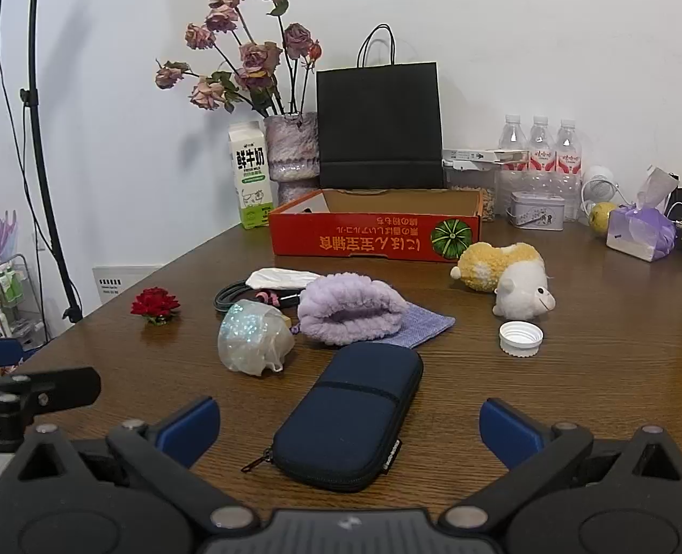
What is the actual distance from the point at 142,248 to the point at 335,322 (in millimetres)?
1082

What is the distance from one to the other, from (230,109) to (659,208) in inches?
36.57

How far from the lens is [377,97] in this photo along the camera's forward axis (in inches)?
29.46

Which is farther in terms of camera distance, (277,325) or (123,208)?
(123,208)

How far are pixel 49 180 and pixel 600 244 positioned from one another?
177.7cm

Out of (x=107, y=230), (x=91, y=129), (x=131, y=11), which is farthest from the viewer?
(x=107, y=230)

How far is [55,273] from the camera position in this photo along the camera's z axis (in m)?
1.43

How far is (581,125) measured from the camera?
731 mm

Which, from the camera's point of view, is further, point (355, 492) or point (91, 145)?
point (91, 145)

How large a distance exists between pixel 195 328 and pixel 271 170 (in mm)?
506

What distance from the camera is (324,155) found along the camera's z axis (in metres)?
0.83

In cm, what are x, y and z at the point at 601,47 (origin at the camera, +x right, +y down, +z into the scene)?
(57.4, -53.1, 64.3)

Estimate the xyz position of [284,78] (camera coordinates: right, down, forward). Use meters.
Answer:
(-0.142, -0.495, 0.899)

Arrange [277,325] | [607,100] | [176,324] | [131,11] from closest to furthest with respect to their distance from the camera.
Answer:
[277,325] → [176,324] → [607,100] → [131,11]

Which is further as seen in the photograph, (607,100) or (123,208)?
(123,208)

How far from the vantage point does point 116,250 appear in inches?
49.49

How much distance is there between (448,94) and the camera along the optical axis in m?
0.80

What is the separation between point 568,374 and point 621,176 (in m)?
0.70

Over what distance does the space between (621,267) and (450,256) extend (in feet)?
0.93

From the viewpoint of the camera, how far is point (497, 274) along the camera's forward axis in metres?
0.43

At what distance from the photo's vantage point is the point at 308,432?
239mm

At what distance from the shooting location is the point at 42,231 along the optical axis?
1353 mm

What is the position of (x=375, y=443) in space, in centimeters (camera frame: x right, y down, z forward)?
(2.1, 10.1, 22.7)
